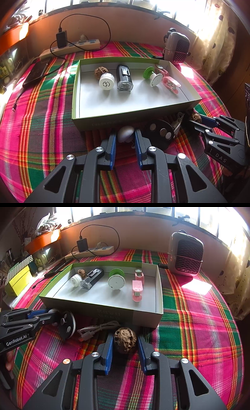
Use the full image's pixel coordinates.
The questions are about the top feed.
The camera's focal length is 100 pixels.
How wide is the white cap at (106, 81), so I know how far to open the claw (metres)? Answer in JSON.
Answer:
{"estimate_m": 0.026}
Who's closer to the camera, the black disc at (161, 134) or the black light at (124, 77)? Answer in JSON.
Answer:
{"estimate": "black disc"}
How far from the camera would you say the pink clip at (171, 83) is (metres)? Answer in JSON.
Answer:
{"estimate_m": 0.198}
